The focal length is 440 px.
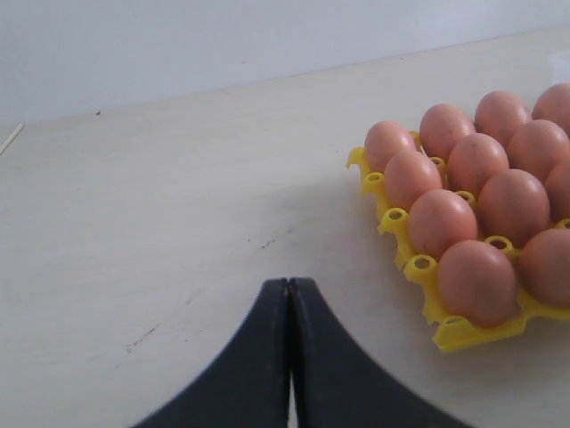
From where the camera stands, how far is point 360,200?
15.72 inches

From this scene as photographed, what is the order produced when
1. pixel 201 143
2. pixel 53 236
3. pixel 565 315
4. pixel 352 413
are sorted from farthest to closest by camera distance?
pixel 201 143
pixel 53 236
pixel 565 315
pixel 352 413

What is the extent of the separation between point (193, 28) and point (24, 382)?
1.542 feet

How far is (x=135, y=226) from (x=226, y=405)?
1.242 feet

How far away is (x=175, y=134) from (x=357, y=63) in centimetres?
29.6

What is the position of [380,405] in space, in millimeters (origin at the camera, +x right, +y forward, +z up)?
(14, 63, -30)

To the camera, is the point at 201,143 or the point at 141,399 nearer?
the point at 141,399

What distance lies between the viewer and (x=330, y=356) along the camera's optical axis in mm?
79

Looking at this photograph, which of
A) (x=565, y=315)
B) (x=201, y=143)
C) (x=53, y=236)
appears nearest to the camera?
(x=565, y=315)

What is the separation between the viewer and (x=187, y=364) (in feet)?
0.96

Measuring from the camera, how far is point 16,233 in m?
0.44

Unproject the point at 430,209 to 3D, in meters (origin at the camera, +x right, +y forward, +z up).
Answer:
(0.090, 0.268, -0.009)

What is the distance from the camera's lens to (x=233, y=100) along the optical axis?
2.053 ft

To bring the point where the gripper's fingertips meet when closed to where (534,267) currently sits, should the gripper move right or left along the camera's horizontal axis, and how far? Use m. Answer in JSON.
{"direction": "right", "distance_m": 0.136}

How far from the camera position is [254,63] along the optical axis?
64.6 cm

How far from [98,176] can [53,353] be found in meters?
0.23

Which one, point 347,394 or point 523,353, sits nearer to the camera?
point 347,394

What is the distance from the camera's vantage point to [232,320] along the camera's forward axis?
1.029 feet

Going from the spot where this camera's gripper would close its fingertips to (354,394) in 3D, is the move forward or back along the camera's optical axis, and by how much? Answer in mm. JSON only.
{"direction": "back", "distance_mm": 53}

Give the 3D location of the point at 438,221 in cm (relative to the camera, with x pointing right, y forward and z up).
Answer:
(9.3, 26.5, -1.6)

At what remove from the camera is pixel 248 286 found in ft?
1.11

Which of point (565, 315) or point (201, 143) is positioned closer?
point (565, 315)

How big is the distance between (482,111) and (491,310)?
7.31 inches

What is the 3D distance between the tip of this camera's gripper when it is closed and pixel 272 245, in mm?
250

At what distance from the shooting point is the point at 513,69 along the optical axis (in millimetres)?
582

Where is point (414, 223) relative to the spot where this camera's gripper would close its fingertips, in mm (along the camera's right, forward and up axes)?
(82, 161, 13)

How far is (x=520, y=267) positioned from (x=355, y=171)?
20.7 centimetres
